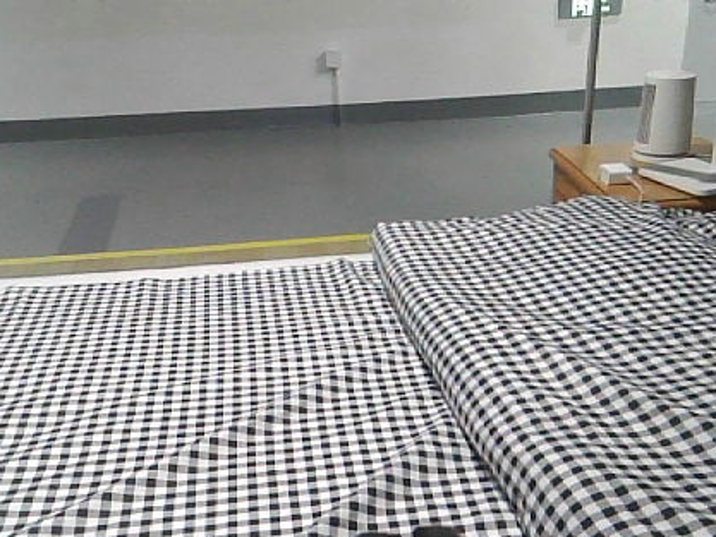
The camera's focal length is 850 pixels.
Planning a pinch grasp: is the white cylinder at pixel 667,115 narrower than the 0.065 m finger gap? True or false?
false
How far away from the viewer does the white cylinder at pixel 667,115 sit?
194.4 cm
